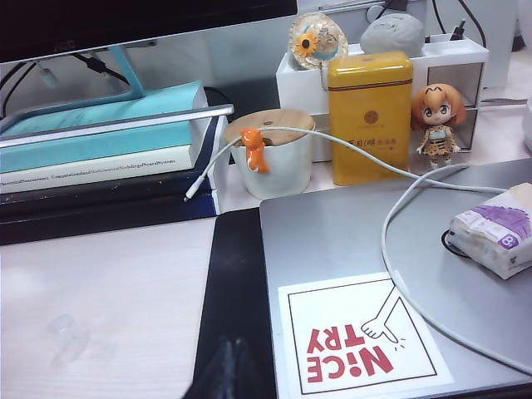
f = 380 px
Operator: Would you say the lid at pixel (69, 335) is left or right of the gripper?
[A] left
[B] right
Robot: [A] left
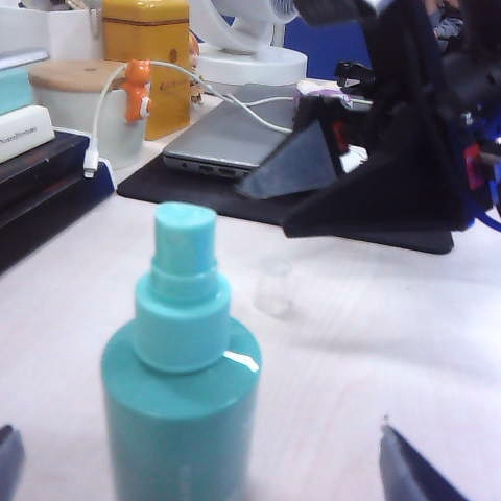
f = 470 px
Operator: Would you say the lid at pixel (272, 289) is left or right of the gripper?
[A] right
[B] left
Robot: [A] right
